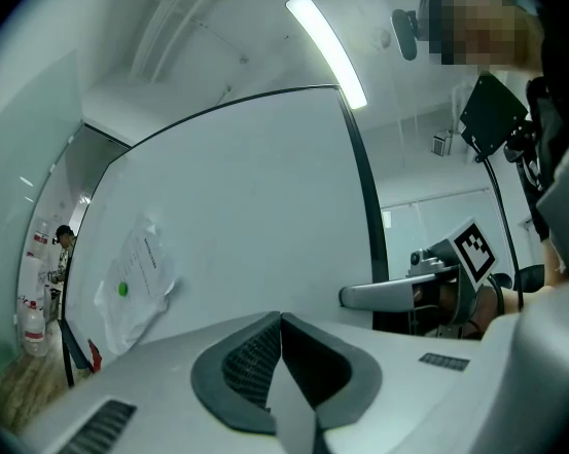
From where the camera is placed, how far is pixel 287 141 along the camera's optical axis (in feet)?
0.930

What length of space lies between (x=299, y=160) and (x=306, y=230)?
0.130 metres

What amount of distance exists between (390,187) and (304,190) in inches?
93.88

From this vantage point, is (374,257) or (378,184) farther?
(378,184)

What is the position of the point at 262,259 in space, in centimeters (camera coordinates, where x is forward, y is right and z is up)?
(20.9, -3.0, -4.5)

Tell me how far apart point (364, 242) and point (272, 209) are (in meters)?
0.140

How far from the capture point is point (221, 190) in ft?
0.865

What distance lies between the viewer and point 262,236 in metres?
0.221

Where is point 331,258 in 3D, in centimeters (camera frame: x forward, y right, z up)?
(19.3, 6.1, -4.0)

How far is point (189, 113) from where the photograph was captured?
5.628 ft

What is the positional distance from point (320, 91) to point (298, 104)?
8.5cm

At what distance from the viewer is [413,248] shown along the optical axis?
164.7cm

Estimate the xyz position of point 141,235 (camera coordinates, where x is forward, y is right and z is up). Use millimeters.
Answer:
(245, -286, -14)

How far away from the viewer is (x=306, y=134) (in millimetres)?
284

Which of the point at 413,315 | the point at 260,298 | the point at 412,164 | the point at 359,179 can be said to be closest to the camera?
the point at 413,315

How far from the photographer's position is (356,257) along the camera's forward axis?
187mm

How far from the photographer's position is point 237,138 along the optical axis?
313mm

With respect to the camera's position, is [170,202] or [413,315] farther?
[170,202]

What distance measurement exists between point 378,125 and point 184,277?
307.4cm

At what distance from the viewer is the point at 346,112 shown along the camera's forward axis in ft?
0.918

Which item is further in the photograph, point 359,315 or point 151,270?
point 151,270

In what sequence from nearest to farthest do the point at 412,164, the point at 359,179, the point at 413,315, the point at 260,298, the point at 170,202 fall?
the point at 413,315
the point at 260,298
the point at 359,179
the point at 170,202
the point at 412,164

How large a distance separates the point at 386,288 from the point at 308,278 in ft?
0.301
